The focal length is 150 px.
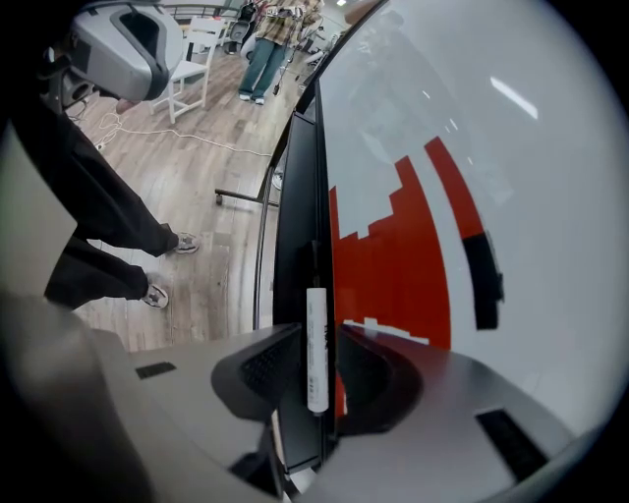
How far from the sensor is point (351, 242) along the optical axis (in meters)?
0.118

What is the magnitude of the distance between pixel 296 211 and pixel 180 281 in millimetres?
940

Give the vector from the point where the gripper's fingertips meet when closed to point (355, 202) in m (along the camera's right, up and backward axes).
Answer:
(0.040, 0.094, -0.013)

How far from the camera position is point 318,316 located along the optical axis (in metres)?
0.121

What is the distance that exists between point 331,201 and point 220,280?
881mm

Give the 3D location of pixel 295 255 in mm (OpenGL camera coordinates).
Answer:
(-20, -4, -135)

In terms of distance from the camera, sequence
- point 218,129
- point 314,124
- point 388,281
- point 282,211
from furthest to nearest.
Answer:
point 218,129 → point 314,124 → point 282,211 → point 388,281

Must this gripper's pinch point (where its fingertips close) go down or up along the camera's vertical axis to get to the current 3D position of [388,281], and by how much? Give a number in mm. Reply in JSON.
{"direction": "up", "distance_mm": 35}

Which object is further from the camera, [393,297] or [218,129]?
[218,129]

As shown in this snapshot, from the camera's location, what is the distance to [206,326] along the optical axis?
0.681 meters

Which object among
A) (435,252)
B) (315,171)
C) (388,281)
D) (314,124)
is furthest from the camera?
(314,124)

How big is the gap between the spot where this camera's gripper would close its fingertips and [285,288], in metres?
0.034

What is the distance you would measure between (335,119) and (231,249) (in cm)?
88.8

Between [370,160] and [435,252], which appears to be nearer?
[435,252]

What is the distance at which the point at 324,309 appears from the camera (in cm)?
12.3

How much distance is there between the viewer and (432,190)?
0.209 ft

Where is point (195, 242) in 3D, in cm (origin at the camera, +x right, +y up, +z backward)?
(-72.8, 5.7, -73.8)

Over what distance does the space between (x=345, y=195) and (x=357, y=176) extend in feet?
0.066

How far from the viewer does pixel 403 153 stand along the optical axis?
0.081 m

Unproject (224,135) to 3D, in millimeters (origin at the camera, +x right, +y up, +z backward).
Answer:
(-788, 998, -946)

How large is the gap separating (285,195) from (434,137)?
0.129 metres

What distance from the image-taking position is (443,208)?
0.193 ft

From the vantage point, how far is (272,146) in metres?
1.162

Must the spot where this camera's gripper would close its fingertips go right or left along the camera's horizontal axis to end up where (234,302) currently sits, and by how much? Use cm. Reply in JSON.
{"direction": "left", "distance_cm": 48.3}

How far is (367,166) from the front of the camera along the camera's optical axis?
111 mm

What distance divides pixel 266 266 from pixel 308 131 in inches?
33.51

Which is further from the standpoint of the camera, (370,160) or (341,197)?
(341,197)
